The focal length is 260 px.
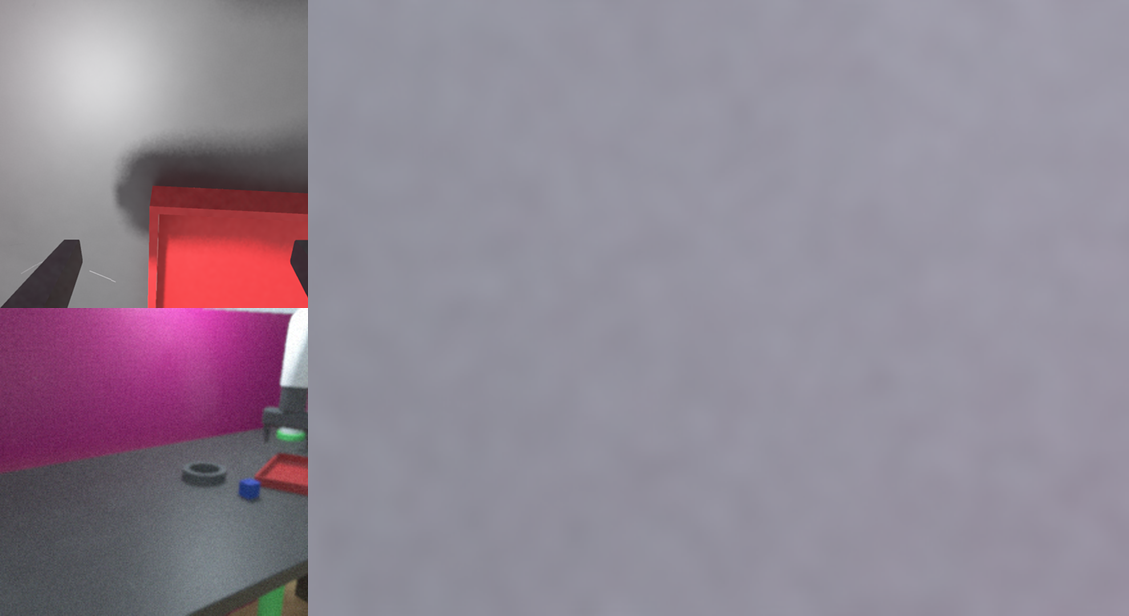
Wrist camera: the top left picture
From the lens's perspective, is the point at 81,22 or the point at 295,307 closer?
the point at 81,22

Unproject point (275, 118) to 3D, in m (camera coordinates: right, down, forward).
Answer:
(0.068, -0.020, 0.144)

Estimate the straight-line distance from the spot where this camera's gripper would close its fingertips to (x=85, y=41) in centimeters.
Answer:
11.6

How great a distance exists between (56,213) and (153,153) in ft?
0.27

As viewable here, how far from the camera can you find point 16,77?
145mm

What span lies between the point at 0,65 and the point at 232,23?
12.3 cm

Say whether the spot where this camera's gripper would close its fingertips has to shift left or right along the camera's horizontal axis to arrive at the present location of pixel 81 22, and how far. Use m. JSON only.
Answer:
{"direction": "left", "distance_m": 0.052}

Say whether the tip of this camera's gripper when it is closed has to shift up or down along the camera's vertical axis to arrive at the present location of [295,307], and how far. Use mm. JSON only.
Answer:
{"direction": "down", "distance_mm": 72}

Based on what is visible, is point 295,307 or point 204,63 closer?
point 204,63

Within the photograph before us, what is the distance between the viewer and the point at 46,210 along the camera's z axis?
180mm

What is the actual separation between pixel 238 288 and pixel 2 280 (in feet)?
0.61

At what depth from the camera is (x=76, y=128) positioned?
155 millimetres

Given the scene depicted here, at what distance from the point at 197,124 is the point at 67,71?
77 mm

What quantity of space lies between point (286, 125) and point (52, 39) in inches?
5.28

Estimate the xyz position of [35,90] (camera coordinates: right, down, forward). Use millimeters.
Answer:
(-66, -36, 147)

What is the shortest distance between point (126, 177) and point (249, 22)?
0.358 ft

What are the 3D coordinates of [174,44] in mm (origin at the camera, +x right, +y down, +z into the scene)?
(10, -56, 133)

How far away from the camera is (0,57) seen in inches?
5.58

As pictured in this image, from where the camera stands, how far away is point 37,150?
162 mm

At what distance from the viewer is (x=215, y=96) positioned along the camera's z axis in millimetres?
142

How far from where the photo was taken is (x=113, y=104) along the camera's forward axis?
0.15 m

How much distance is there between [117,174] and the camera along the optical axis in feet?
0.54

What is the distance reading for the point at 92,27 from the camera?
0.13m

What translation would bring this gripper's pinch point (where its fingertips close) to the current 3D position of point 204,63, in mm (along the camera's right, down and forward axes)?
(11, -94, 10)
